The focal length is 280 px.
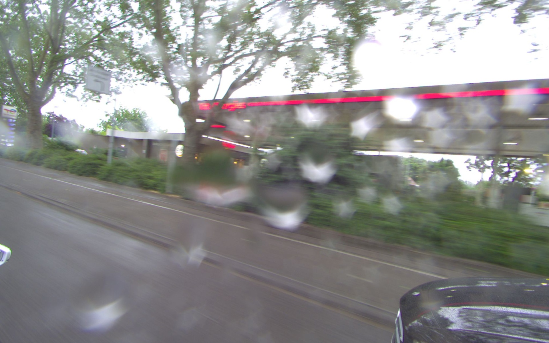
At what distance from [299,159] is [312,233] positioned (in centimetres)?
236

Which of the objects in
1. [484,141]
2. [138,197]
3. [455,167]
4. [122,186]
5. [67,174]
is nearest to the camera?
[138,197]

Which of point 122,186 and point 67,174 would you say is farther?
point 67,174

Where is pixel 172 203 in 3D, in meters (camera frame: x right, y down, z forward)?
(-3.59, 0.81, 9.80)

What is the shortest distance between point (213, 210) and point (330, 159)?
4244 millimetres

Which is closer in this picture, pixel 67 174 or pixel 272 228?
pixel 272 228

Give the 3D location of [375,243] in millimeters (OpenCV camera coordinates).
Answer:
(2486, 1559, 7065)

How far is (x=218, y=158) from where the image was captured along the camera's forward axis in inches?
1360

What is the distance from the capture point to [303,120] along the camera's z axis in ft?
32.0

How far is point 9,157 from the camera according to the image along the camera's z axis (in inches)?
823

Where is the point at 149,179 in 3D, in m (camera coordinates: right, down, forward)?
(-5.79, 0.01, 12.92)

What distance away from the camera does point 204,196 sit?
34.1 ft

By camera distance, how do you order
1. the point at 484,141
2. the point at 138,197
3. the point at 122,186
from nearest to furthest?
the point at 138,197
the point at 122,186
the point at 484,141

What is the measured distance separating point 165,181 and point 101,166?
20.2 ft

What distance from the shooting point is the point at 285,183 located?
9045mm

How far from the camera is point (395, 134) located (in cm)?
2011

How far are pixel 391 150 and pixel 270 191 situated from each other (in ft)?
76.3

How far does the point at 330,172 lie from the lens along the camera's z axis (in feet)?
28.1

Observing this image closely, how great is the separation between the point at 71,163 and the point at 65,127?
29.7 meters

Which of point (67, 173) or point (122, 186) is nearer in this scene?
point (122, 186)

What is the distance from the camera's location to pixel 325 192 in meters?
9.69

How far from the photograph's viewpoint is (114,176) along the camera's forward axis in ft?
44.5

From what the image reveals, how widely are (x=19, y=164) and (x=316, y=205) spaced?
21.1 m
